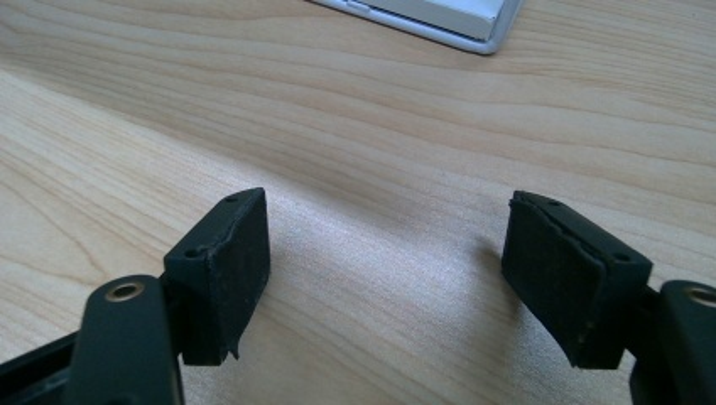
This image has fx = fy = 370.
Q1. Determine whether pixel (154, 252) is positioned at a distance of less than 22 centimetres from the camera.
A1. Yes.

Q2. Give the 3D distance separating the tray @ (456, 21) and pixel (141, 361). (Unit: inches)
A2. I get 5.7 inches.

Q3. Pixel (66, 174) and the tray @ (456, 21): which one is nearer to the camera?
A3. The closer one is pixel (66, 174).

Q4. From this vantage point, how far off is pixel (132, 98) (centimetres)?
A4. That's 13.5 centimetres.

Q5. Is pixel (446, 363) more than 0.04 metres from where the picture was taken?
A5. Yes.

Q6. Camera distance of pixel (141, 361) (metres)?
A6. It's roughly 0.048 metres from the lens.

